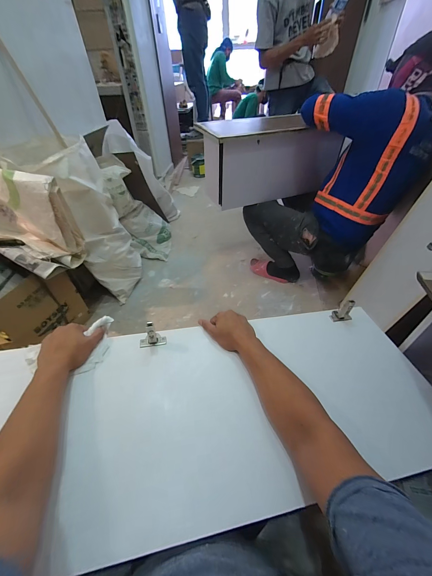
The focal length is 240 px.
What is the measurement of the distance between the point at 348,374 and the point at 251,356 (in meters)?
0.24

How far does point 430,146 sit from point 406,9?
0.92 meters

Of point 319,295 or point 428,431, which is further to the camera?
point 319,295

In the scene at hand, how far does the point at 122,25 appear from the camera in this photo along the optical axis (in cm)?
180.7

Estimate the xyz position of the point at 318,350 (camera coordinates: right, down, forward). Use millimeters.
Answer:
(259, 159, 614)

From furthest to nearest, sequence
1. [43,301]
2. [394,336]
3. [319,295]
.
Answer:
[319,295] > [43,301] > [394,336]

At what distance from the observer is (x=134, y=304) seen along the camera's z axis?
1377 millimetres

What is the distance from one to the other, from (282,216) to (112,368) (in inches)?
42.00

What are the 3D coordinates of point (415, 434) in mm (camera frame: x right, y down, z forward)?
(385, 282, 468)

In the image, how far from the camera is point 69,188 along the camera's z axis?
41.45 inches

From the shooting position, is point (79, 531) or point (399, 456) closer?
point (79, 531)

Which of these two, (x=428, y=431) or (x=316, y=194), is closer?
(x=428, y=431)

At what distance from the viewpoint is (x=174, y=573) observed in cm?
30.3

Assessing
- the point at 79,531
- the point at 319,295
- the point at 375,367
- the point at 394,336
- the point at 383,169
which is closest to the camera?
the point at 79,531

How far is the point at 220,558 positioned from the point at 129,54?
2818 millimetres

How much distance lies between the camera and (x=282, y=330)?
659mm

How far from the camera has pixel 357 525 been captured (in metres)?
0.25

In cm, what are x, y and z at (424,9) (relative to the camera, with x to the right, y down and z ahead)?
(93.5, -124.9, 108.7)

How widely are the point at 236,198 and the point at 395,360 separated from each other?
970mm

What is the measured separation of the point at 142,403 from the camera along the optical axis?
47.6 centimetres

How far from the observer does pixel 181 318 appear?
1.29 m

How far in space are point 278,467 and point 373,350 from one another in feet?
1.23

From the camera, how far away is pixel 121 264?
1.36m
